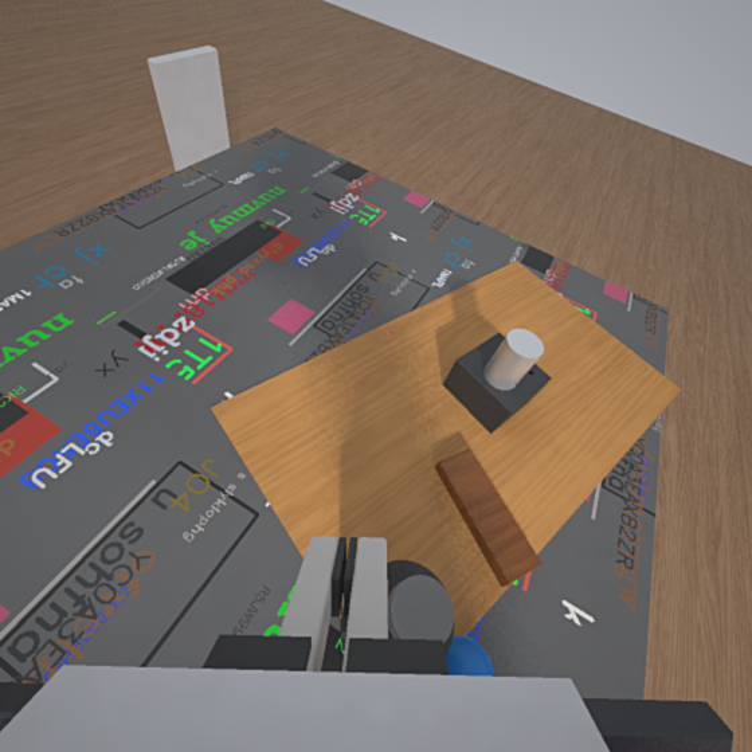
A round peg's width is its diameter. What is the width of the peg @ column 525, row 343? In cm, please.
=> 3.3
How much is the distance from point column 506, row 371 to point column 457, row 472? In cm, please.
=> 9.8
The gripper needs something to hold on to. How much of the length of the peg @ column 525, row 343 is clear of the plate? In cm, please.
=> 4.9
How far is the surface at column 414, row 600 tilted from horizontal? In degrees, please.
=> 0
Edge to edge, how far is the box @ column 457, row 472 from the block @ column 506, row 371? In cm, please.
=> 4.0
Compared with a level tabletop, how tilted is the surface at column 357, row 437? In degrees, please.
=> 0
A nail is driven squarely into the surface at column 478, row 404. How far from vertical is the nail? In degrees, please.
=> 90
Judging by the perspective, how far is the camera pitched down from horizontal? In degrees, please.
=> 53
